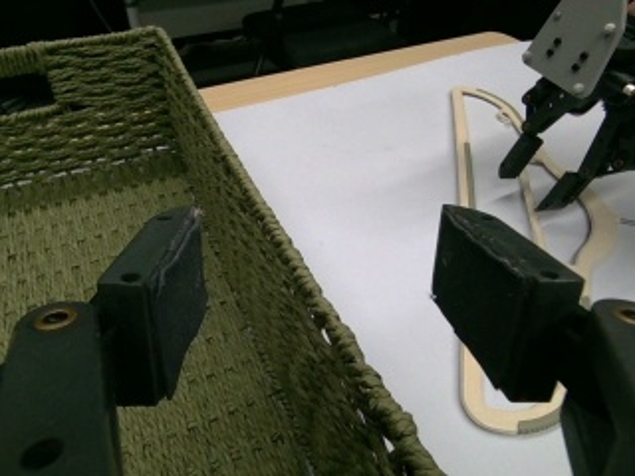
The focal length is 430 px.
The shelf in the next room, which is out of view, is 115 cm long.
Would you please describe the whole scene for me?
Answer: A green woven basket takes up the left side of the view, next to a white work surface with a light wooden hanger lying on it. Dark gripper fingers are in the foreground on both sides, and another black gripper reaches in at the upper right over the hanger. The background behind the table is dark.
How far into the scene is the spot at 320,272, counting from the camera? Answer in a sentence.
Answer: The camera's distance to the spot at 320,272 comes out to 31.8 cm.
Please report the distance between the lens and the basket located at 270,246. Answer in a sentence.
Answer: The picture puts the basket located at 270,246 at a depth of 18.3 cm.
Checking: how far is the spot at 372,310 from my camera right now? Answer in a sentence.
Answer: The spot at 372,310 appears at a camera distance of 29.8 cm.
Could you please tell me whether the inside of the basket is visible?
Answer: Yes, the inside of the basket can be seen.
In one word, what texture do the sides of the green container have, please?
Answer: Woven
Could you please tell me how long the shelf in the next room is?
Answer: 115 cm long
